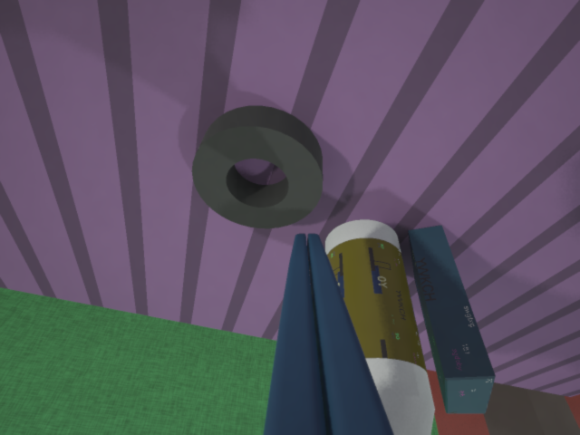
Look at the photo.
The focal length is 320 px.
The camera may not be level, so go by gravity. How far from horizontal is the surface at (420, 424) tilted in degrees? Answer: 68
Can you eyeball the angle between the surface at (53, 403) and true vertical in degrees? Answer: 0
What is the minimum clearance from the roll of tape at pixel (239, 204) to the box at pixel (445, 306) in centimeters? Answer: 7.0
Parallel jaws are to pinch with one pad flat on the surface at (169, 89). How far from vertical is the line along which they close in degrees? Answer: 0
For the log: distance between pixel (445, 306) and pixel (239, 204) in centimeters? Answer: 12.0
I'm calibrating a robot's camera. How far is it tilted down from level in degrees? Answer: 44
